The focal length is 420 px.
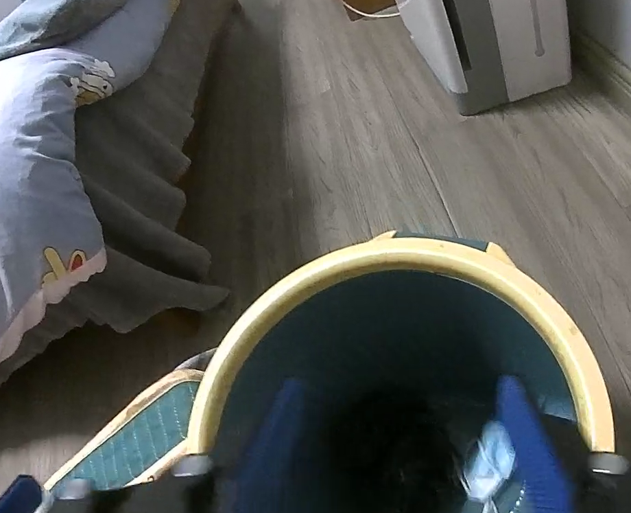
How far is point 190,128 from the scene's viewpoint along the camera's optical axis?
859mm

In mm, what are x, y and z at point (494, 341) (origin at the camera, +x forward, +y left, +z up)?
(281, -128, -62)

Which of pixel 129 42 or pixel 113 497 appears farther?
pixel 129 42

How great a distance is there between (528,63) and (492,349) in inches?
21.91

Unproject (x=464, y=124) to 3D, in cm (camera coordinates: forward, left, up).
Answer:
(68.3, -25.3, 23.6)

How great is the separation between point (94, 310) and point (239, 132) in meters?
0.61

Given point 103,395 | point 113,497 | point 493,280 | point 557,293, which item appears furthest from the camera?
point 103,395

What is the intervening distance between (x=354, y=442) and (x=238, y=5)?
6.650ft

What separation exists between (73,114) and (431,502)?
0.55m

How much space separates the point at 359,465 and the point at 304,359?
14.9 cm

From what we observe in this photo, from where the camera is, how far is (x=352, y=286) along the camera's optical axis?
11.46 inches

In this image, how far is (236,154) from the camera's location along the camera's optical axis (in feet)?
3.13

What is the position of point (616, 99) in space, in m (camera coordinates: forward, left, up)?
(0.556, -0.500, 0.285)

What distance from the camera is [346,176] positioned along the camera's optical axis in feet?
2.42

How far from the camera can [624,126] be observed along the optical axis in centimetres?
53.0

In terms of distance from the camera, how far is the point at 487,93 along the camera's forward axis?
653mm

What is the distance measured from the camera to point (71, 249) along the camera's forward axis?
1.317 feet

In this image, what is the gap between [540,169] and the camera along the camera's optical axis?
0.56 metres

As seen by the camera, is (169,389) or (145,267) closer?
(169,389)

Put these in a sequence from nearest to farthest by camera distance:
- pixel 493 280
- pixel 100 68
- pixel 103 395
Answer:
pixel 493 280 → pixel 100 68 → pixel 103 395

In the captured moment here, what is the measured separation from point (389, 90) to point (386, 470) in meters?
0.73

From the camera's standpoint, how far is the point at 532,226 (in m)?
0.52
